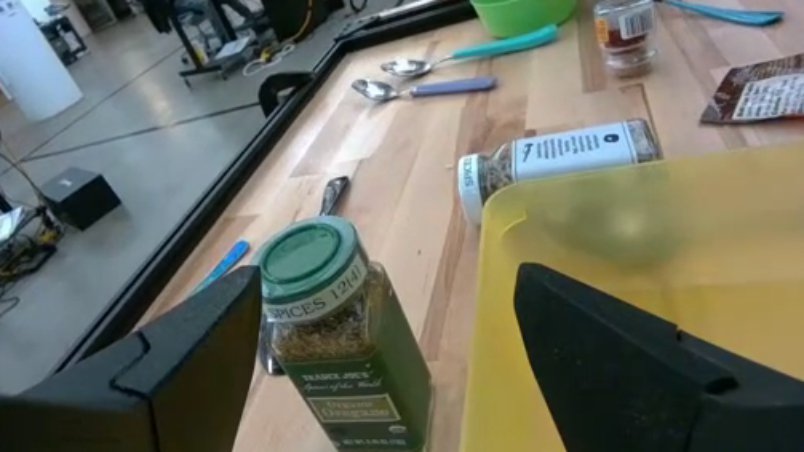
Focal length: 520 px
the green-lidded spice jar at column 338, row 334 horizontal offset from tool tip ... 1.2cm left
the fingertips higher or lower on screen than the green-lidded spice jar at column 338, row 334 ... higher
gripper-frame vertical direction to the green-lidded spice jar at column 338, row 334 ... down
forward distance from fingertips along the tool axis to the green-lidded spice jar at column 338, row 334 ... 6.7cm
